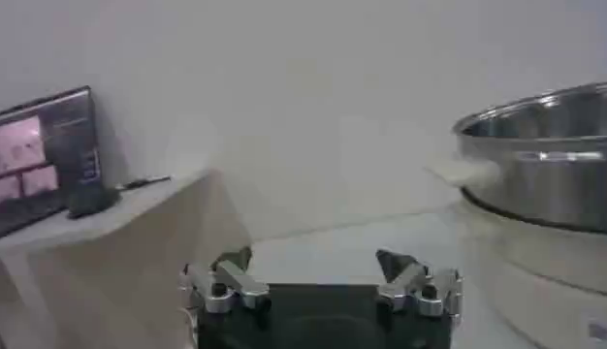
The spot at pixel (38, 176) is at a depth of 0.738 meters.
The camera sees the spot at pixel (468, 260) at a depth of 0.493 meters.
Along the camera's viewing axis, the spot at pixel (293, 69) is 0.662 meters out.
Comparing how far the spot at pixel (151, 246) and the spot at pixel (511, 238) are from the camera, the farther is the spot at pixel (151, 246).
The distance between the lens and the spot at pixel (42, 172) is 0.737 meters.
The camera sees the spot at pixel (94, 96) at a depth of 0.741 meters.
